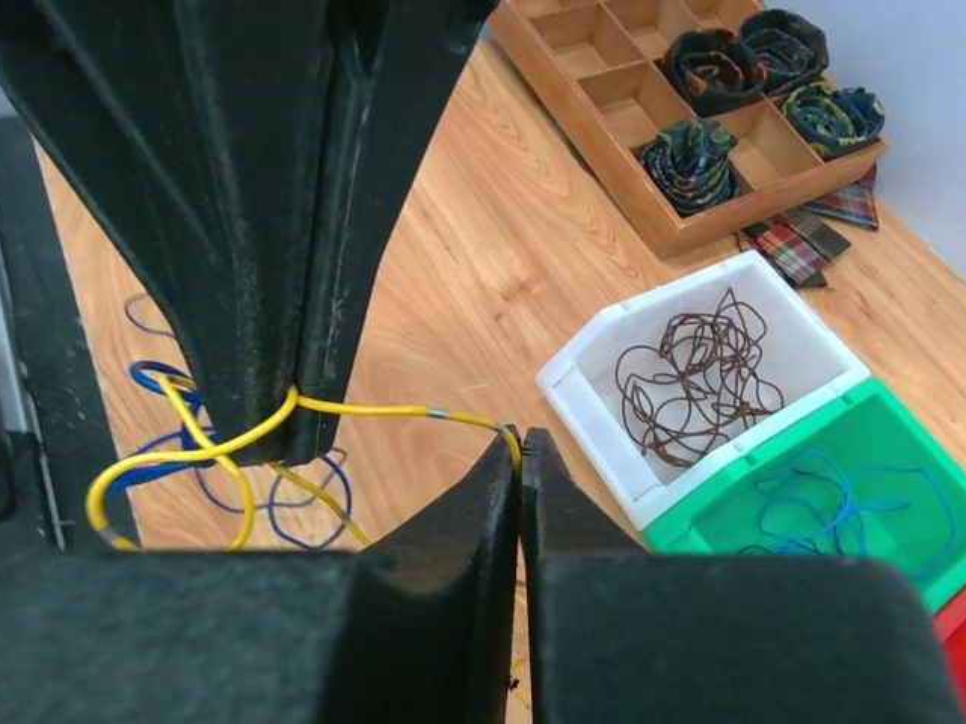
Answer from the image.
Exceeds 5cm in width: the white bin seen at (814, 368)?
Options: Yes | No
Yes
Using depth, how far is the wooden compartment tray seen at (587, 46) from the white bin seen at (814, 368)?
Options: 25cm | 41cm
41cm
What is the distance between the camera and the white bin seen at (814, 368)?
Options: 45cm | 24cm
45cm
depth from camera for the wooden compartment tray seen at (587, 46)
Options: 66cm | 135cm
66cm
